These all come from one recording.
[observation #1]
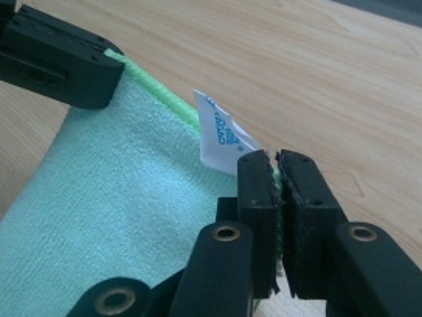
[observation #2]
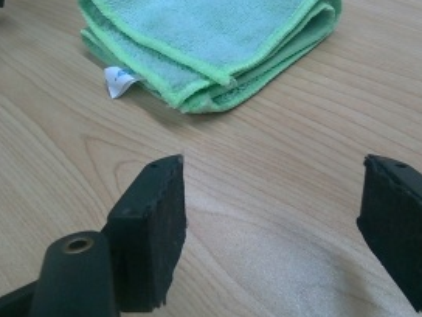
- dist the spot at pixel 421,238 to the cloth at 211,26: 17.3cm.
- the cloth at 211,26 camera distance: 20.3cm.
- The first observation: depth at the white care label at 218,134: 10.5cm.
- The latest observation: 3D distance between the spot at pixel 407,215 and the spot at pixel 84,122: 16.5cm.
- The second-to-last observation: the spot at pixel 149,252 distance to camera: 11.9cm.
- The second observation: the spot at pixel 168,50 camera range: 18.6cm.
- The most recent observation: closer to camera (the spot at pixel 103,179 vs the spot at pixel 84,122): The spot at pixel 103,179.
